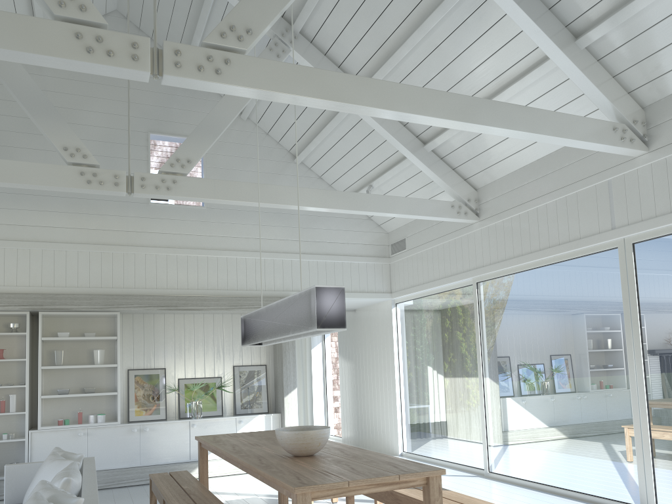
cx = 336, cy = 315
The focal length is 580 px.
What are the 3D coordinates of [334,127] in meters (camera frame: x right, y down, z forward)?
(-0.02, -2.40, 7.40)

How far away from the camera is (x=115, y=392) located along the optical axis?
740 cm

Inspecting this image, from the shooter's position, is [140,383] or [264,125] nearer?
[140,383]

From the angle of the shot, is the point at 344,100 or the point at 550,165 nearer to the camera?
the point at 344,100

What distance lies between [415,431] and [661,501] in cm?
404

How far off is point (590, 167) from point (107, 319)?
20.3 ft

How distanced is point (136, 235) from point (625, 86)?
585 cm

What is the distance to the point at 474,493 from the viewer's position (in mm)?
6085

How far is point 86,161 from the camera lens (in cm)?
532

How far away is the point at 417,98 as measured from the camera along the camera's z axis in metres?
4.03

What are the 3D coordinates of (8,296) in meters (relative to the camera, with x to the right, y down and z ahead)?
(-3.92, -0.22, 6.91)

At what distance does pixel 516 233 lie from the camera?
6.43m

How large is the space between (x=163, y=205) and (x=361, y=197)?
2972 mm

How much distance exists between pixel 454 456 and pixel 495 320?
2.00m

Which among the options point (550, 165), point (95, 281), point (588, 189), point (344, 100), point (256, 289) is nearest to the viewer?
point (344, 100)

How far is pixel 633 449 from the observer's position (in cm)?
508

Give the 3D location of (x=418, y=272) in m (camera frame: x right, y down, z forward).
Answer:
(1.19, -0.63, 8.33)

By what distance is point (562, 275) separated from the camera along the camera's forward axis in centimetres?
584

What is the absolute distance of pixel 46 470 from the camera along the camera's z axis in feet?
15.2

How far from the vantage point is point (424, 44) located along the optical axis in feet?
18.4

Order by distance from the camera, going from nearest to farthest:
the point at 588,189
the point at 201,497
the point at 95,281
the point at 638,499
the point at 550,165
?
1. the point at 201,497
2. the point at 638,499
3. the point at 588,189
4. the point at 550,165
5. the point at 95,281

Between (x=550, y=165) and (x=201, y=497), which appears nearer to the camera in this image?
(x=201, y=497)

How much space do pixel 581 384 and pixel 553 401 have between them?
43 cm
